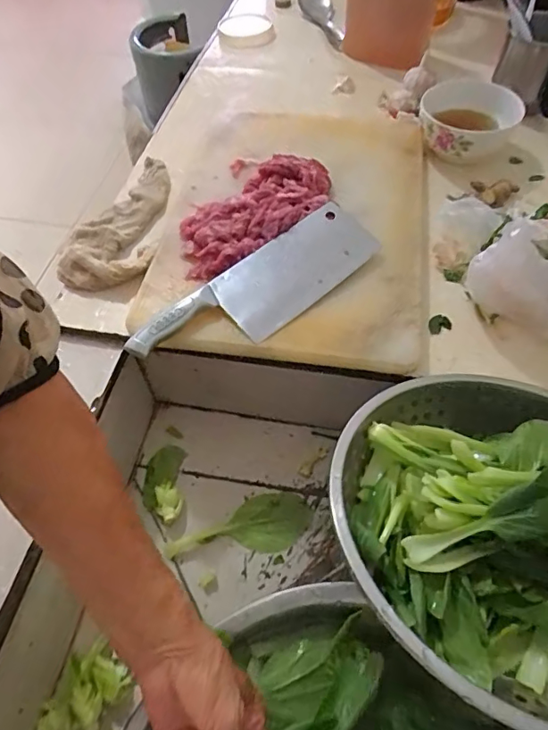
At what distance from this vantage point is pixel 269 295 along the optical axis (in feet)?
1.713

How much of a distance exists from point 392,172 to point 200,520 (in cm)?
50.4

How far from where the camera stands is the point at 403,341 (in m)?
0.503

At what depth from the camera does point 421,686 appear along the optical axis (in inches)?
15.91

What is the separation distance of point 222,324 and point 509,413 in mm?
300

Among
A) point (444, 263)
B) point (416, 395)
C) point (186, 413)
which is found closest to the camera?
point (416, 395)

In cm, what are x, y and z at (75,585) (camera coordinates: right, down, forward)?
(-13.0, 14.5, 32.7)

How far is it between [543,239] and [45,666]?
0.675 meters

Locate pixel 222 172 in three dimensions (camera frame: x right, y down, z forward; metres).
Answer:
(-0.069, -0.260, 0.673)

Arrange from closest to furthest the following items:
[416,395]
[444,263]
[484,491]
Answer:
[484,491]
[416,395]
[444,263]

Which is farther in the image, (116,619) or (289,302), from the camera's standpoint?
(289,302)

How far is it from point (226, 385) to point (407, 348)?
0.224 metres

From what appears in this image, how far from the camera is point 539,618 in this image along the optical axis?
1.201 ft

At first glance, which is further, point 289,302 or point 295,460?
point 295,460

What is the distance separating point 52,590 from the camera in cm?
46.0

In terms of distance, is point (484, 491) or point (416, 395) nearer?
point (484, 491)

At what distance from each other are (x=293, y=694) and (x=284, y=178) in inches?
21.26

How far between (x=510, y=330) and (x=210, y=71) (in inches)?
29.13

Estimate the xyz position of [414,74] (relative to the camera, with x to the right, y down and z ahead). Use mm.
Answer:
(229, -472, 810)

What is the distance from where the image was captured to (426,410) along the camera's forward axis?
0.488 m

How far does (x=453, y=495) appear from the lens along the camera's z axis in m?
0.394

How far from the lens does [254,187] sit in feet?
2.042

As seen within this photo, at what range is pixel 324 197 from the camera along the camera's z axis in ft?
1.956
